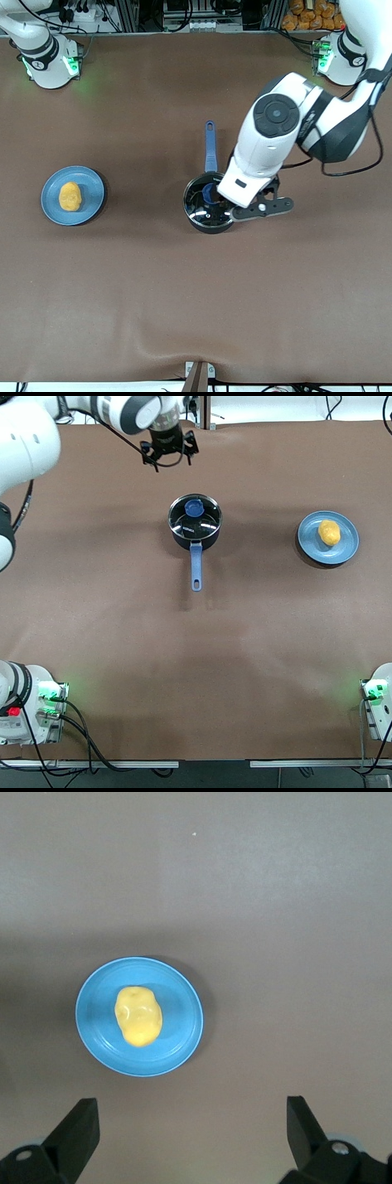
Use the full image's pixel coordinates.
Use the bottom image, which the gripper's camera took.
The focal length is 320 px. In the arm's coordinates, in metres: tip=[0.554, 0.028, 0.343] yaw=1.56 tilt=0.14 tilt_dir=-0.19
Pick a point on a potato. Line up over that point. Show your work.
Potato: pixel (139, 1015)
Spot straight below the gripper: (210, 968)
Gap right in the image ≈ -0.102 m
Gap up in the image ≈ -0.058 m
Image right, in the arm's axes = (cos(yaw), sin(yaw)) = (cos(1.56), sin(1.56)) = (0.011, 1.000)
Image up, in the arm's axes = (-sin(yaw), cos(yaw)) = (-1.000, 0.011)
Move = gap right × image right + gap up × image up = -0.102 × (0.011, 1.000) + (-0.058) × (-1.000, 0.011) = (0.057, -0.103) m
Target = tip + move = (0.554, 0.028) + (0.057, -0.103) = (0.611, -0.075) m
Distance to move = √(0.057² + (-0.103)²) = 0.118 m
Lined up to begin with (within 0.02 m)? 0.118 ≥ 0.02, so no
